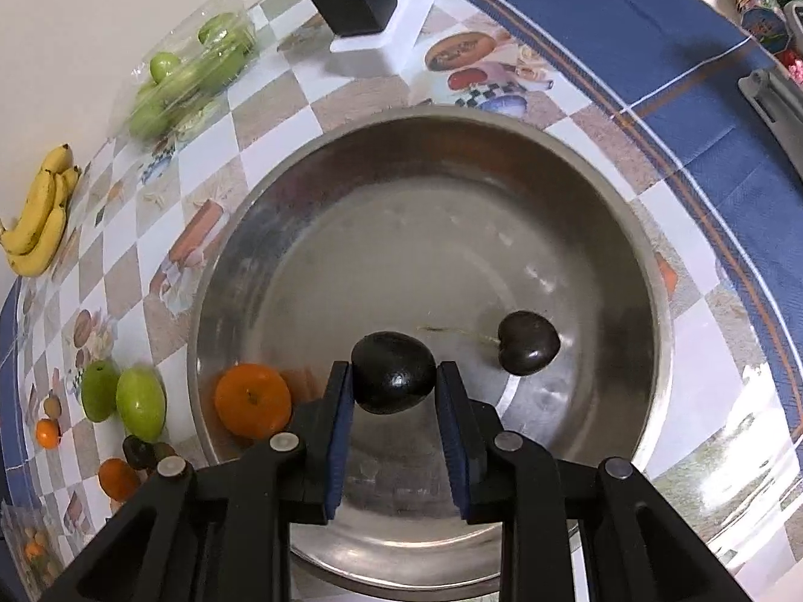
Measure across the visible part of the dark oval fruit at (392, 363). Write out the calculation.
Physical size ≈ 2.8 cm
Endpoints: (391, 331), (396, 412)
Size in the image = √((396 − 391)² + (412 − 331)²) = 81 px
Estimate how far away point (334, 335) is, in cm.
19.5
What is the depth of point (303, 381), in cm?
19.3
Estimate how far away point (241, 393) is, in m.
0.166
